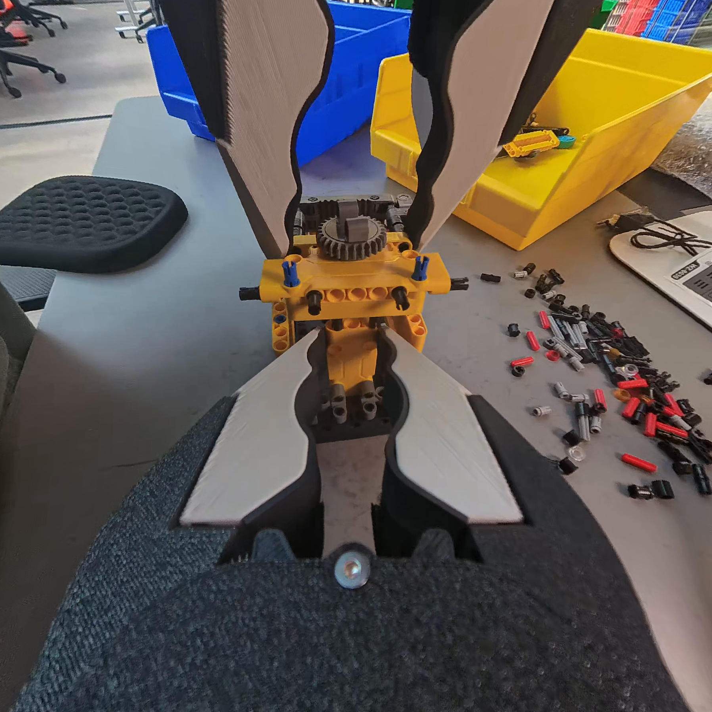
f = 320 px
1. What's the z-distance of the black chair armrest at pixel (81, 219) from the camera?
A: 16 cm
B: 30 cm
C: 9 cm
B: 30 cm
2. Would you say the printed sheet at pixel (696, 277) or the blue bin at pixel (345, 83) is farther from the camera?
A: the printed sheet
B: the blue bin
B: the blue bin
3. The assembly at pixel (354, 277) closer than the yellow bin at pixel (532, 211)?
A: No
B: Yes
B: Yes
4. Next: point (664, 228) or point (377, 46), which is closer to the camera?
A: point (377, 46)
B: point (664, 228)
B: point (664, 228)
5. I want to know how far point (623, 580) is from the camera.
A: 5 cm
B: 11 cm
A: 5 cm
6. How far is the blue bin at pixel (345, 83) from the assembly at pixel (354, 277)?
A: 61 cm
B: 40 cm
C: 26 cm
B: 40 cm
